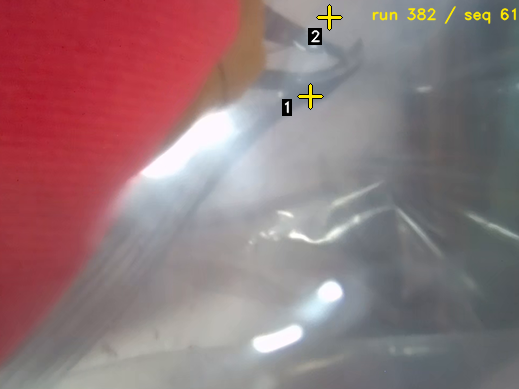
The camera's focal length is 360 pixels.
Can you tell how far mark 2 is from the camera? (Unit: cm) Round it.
I'd estimate 14 cm.

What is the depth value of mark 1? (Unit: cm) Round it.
Maybe 14 cm.

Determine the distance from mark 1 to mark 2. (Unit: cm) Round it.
Around 3 cm.

